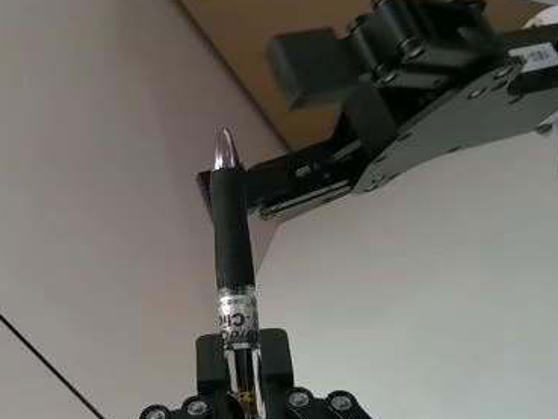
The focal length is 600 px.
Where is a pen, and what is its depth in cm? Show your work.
Position in the image: (248, 365)
Edge pixels: (218, 286), (254, 283)
Size in the image = √((254 - 218)² + (286 - 283)²) = 36 px
Physical size ≈ 1.1 cm
Distance = focal length · physical size / size in the image = 600 · 1.1 / 36 = 18.3 cm
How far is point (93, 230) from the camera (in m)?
0.644
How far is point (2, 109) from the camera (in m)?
0.616
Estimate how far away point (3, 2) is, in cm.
66.5
